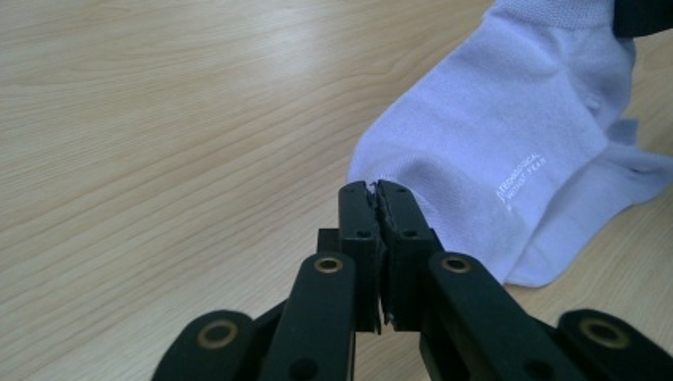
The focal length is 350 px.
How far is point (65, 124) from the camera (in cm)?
20.8
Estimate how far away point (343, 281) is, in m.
0.066
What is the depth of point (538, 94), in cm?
15.4
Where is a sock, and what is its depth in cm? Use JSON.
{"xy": [489, 134], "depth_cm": 14.9}
